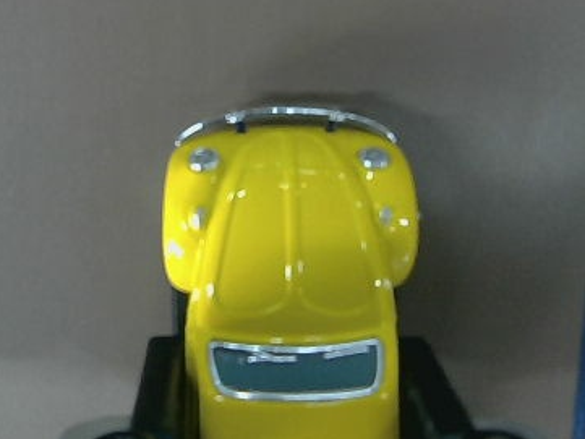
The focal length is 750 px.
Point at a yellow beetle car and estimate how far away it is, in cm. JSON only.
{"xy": [290, 211], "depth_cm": 13.0}
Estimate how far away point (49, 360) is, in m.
0.163
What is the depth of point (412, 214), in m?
0.135
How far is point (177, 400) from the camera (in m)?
0.132
